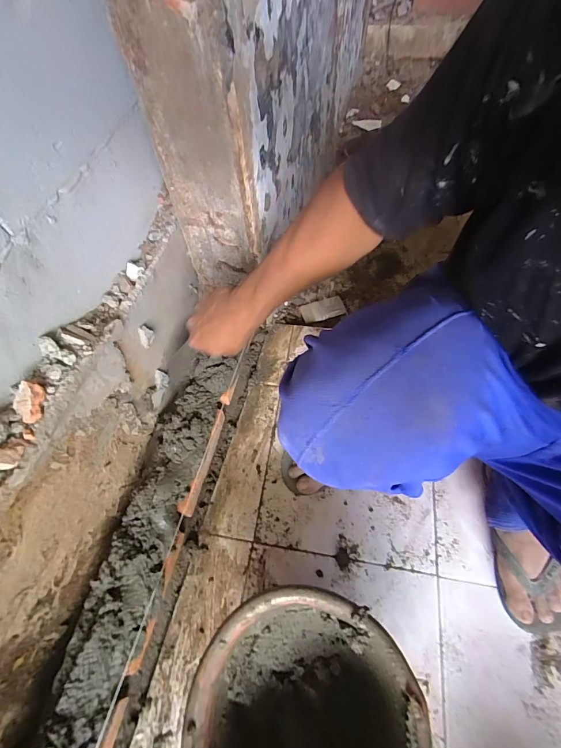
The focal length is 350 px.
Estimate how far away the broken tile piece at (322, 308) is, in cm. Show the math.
Edge pixels: (301, 317), (343, 303)
Real size ≈ 10.8 cm
Size in the image = √((343 − 301)² + (317 − 303)²) = 44 px
Depth = focal length × real size ÷ size in the image = 350 × 10.8 ÷ 44 = 85.9 cm
